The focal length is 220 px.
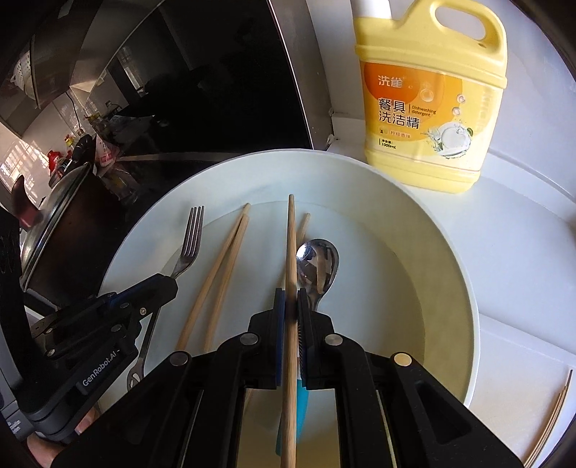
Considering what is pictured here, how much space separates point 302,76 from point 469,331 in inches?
10.32

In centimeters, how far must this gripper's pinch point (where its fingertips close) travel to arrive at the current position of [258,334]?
4.9

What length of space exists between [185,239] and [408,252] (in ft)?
0.586

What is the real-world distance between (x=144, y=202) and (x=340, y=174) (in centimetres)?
27.3

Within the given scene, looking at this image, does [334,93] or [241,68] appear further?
[334,93]

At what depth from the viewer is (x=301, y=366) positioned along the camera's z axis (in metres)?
0.072

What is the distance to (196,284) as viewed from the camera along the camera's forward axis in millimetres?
196

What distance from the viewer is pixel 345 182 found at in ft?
0.538

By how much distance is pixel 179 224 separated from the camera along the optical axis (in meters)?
0.214

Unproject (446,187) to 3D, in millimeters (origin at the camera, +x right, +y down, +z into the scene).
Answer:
(173, -64, 193)

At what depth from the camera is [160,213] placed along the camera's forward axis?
19.5cm

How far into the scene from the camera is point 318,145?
26.4 centimetres

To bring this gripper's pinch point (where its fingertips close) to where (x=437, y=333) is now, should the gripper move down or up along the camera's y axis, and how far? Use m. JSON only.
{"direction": "down", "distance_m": 0.018}

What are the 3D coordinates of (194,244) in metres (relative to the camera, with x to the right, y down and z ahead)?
(-0.079, -0.001, 0.173)

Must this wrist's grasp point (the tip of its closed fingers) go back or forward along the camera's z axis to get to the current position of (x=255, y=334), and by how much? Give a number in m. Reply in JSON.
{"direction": "back", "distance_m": 0.051}

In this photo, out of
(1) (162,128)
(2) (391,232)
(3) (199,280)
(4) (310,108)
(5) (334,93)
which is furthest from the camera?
(1) (162,128)

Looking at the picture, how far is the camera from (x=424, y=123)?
0.475 ft

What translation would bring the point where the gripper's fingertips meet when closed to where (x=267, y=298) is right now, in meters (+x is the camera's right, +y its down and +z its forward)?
(-0.019, 0.005, 0.043)

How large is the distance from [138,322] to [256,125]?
259 mm

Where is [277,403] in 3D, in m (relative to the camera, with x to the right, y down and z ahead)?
(-0.008, 0.111, 0.127)

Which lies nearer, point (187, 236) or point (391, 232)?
point (391, 232)

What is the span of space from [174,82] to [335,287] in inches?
13.92

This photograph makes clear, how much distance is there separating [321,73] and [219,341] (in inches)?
12.45

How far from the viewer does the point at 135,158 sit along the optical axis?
21.56 inches

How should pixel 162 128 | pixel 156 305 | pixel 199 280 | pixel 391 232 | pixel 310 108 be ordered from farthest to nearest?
pixel 162 128 > pixel 310 108 > pixel 199 280 > pixel 391 232 > pixel 156 305

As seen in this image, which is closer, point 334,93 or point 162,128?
point 334,93

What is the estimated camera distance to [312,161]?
6.62 inches
